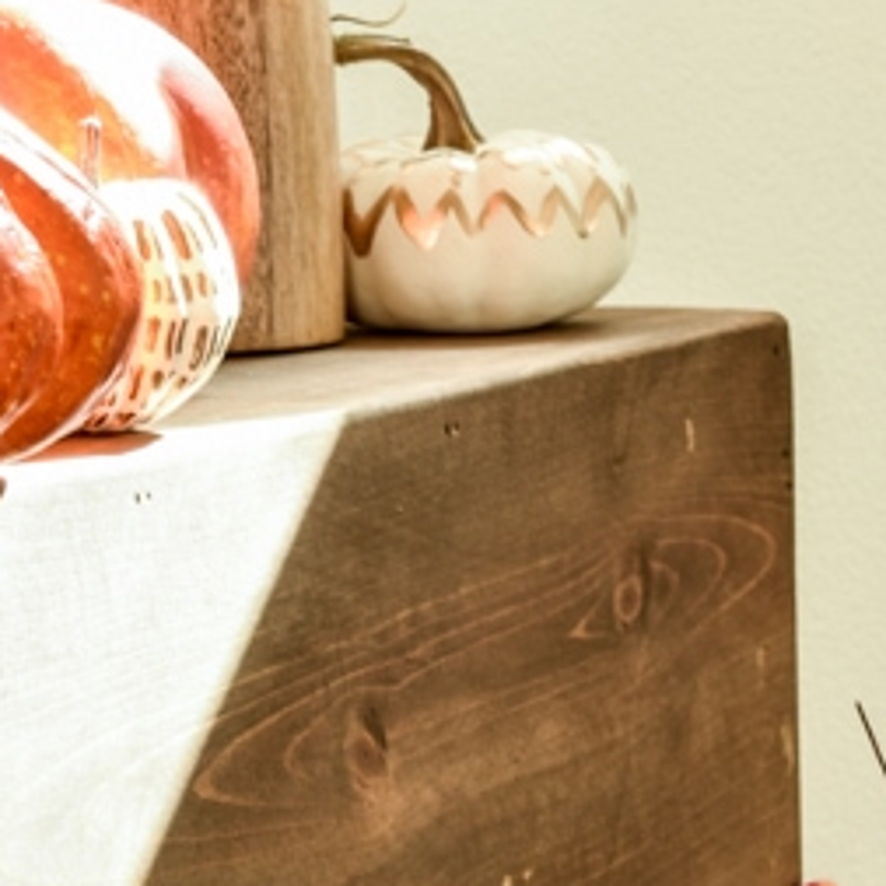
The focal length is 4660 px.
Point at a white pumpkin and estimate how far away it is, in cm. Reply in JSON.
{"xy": [478, 215], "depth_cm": 154.5}
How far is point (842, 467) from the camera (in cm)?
192.7
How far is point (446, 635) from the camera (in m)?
1.401
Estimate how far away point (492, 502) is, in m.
1.425
